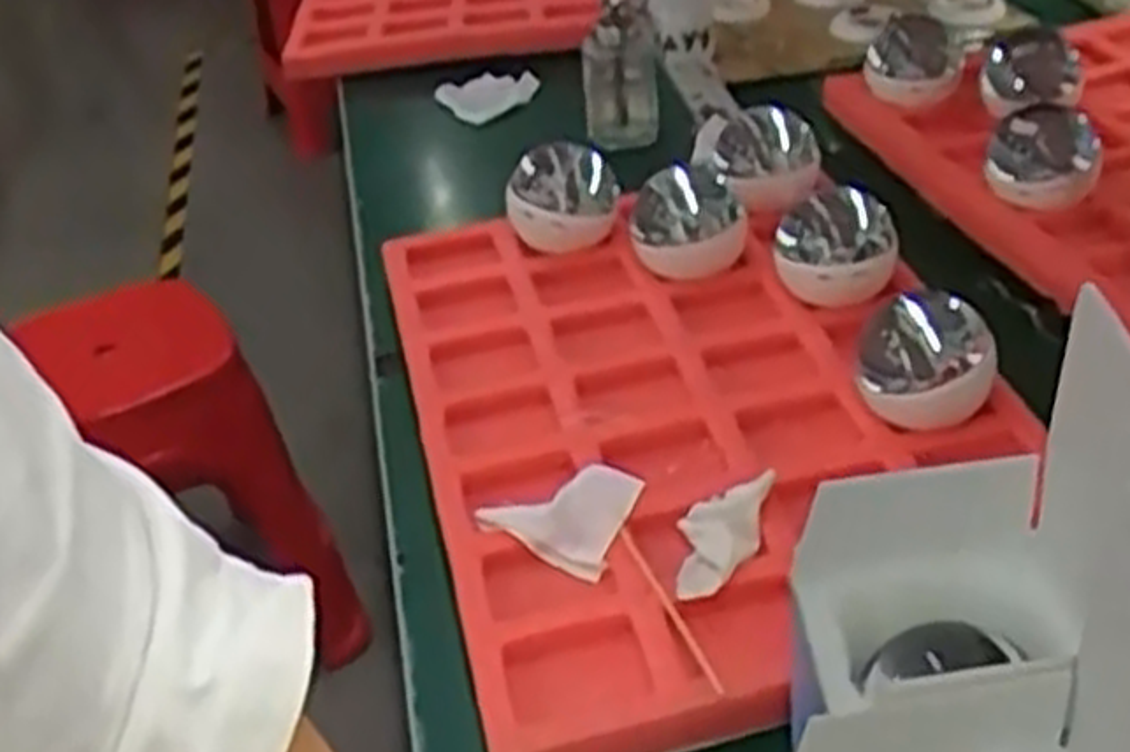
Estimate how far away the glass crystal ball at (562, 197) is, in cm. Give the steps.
Edges: (504, 196), (620, 196)
Physical size ≈ 7.9 cm
Apparent size = 620 − 504 = 116 px
Focal length ≈ 1390 px
Distance = focal length × physical size ÷ apparent size = 1390 × 7.9 ÷ 116 = 94.7 cm
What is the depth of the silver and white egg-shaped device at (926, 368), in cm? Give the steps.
Edges: (855, 361), (997, 361)
Physical size ≈ 7.9 cm
Apparent size = 997 − 855 = 142 px
Distance = focal length × physical size ÷ apparent size = 1390 × 7.9 ÷ 142 = 77.3 cm
